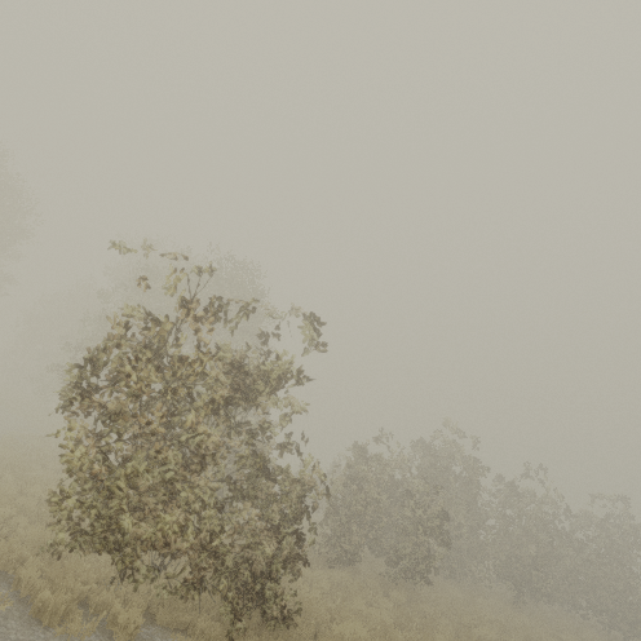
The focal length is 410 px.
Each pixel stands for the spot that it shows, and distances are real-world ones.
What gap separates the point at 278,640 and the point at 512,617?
1316 centimetres

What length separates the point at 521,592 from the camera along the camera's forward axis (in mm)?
19226

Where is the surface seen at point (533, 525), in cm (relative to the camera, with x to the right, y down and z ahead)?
(1102, 1062, 2082)

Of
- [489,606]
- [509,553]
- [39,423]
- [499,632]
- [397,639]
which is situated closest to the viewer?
[397,639]

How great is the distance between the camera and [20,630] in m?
6.24

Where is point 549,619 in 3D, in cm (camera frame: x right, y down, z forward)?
(1145, 1493, 1999)

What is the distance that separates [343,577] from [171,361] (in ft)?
37.0

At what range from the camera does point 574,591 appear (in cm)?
2085

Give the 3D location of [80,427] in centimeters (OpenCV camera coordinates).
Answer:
(-313, 141, 558)

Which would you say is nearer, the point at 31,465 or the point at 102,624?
the point at 102,624

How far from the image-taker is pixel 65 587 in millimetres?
7195

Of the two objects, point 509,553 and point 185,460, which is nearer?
point 185,460

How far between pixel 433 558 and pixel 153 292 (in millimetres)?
18484

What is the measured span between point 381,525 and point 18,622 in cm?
1136

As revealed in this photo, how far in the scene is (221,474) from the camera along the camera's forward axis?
8459 millimetres

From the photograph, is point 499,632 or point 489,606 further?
point 489,606

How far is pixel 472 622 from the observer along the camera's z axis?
45.6 ft

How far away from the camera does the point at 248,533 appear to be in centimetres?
847

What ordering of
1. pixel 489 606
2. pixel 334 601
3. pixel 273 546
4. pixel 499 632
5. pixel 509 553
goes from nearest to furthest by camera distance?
pixel 273 546, pixel 334 601, pixel 499 632, pixel 489 606, pixel 509 553

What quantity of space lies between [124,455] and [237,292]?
16.4 meters

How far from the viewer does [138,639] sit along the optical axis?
702cm

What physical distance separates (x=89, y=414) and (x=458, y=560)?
842 inches
